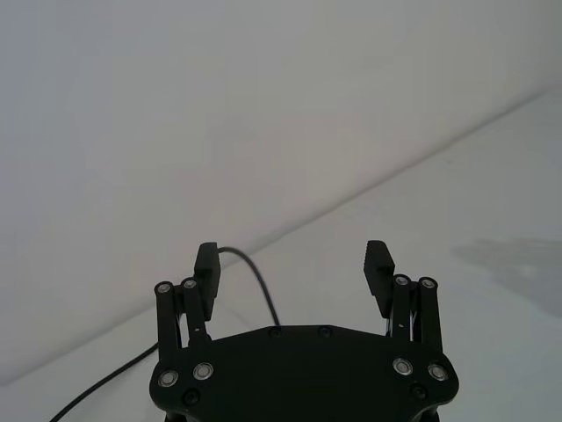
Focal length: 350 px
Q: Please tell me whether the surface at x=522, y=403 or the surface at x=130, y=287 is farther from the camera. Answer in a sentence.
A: Comparing the surface at x=130, y=287 and the surface at x=522, y=403, the more distant object is the surface at x=130, y=287.
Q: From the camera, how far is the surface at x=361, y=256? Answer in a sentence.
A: The camera is separated from the surface at x=361, y=256 by 392 millimeters.
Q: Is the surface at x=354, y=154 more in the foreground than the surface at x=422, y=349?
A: Nope
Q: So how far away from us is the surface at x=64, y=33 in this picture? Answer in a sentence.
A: The camera is separated from the surface at x=64, y=33 by 260 millimeters.
